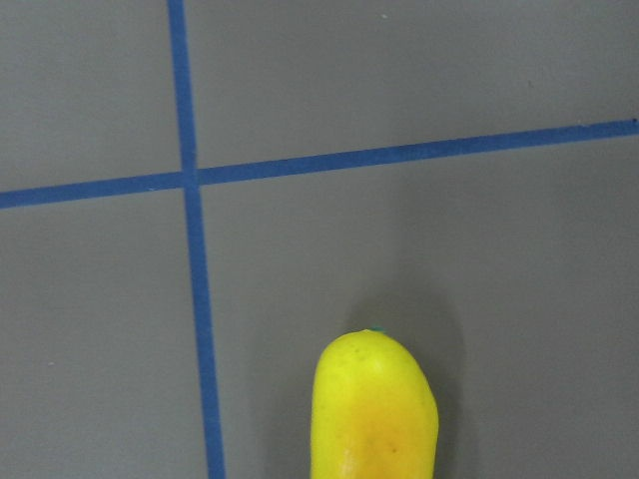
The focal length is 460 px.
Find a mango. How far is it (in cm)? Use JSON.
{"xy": [373, 418], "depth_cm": 21.4}
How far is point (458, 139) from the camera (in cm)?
27.4
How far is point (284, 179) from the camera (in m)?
0.274
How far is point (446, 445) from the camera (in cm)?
26.8
